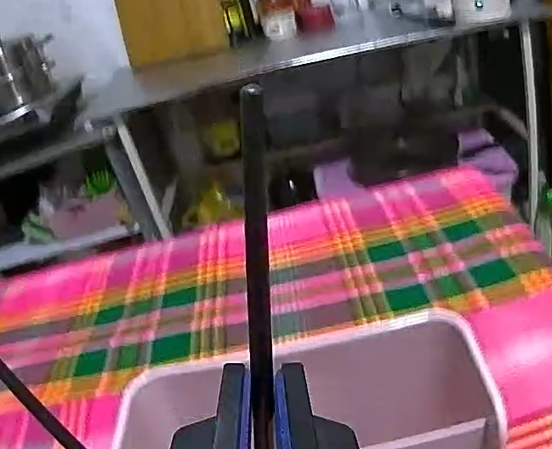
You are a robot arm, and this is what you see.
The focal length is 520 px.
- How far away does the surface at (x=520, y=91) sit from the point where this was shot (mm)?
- 1320mm
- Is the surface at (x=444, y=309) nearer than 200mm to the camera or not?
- No
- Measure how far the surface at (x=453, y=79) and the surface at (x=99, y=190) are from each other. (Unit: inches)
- 42in
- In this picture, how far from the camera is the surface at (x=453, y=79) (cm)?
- 147cm
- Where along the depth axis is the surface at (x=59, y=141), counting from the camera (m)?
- 1.19m
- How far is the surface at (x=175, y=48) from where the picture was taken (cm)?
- 147cm
